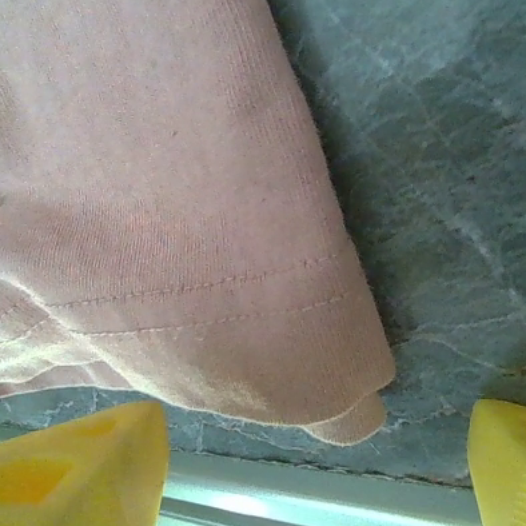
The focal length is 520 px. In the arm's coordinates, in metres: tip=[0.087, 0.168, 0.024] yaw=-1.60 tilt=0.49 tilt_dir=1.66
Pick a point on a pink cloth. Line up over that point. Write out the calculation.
Pink cloth: at (112, 215)
Going straight down, the gripper lands at: (317, 424)
Error right in the picture ≈ -0.049 m
Error up in the picture ≈ 0.029 m
Picture right, in the arm's axes = (cos(yaw), sin(yaw)) = (cos(-1.60), sin(-1.60)) = (-0.029, -1.000)
Picture up, in the arm's axes = (-sin(yaw), cos(yaw)) = (1.000, -0.029)
Move = error right · picture right + error up · picture up = -0.049 · (-0.029, -1.000) + 0.029 · (1.000, -0.029) = (0.030, 0.048) m
New position = tip + move = (0.087, 0.168) + (0.030, 0.048) = (0.117, 0.216) m
Distance to move = √(0.030² + 0.048²) = 0.057 m
Lined up before moving (within 0.02 m)? 0.057 ≥ 0.02, so no
